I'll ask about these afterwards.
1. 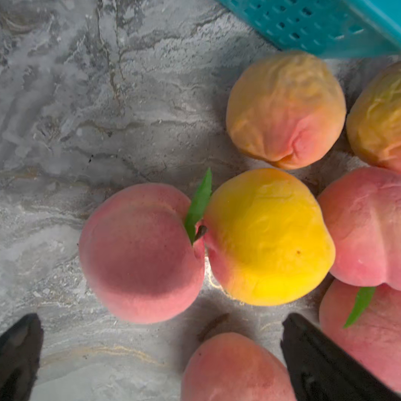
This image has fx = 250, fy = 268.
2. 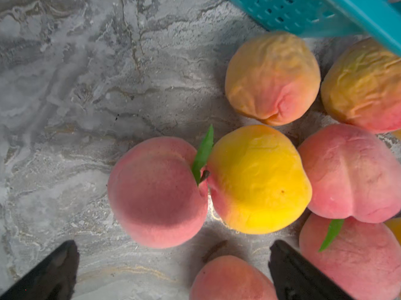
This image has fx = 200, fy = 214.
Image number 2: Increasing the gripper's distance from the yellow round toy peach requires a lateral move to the left.
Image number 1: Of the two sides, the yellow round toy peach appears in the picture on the right.
